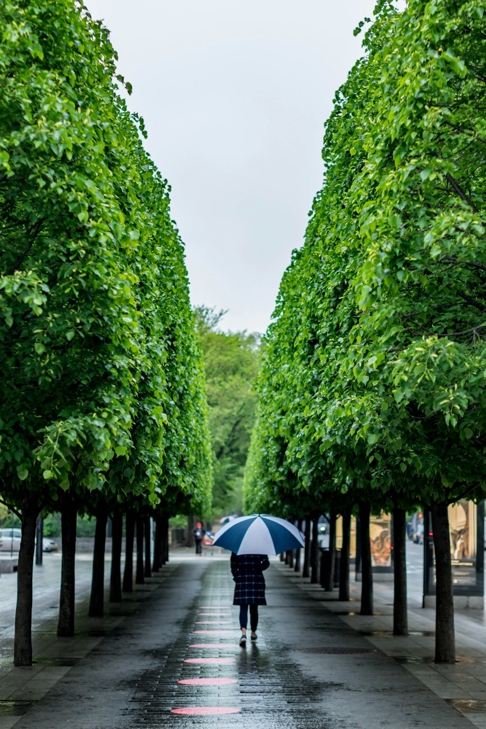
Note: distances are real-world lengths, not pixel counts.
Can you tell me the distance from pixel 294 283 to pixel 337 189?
19.3 feet

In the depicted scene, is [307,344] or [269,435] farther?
[269,435]

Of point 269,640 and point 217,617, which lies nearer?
point 269,640

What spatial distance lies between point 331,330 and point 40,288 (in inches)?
251

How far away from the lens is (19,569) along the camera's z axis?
13.3 meters

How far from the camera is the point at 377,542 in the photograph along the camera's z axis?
108 ft

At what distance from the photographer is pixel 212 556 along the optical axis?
2338 inches

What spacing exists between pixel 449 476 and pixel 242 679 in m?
3.93

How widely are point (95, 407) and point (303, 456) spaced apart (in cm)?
568

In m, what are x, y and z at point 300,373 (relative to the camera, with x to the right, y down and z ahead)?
(1.03, 0.15, 16.50)

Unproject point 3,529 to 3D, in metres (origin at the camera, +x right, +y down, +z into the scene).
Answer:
(-15.20, 10.45, 58.59)

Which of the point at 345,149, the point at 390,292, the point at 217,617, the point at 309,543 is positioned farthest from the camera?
the point at 309,543

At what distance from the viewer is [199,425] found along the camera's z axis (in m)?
29.7

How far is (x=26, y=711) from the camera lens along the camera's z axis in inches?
397

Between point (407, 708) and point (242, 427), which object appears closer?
point (407, 708)

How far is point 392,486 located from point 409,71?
7.02 metres

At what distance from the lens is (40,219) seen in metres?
9.59

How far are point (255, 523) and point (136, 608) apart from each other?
31.7ft

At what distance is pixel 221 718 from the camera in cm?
982

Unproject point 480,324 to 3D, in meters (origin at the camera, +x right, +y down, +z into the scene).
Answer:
(2.46, -0.41, 9.57)

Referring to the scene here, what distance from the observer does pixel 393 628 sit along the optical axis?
57.3 feet

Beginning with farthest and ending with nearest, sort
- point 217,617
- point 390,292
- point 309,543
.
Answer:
1. point 309,543
2. point 217,617
3. point 390,292

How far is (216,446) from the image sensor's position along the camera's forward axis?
2781 inches
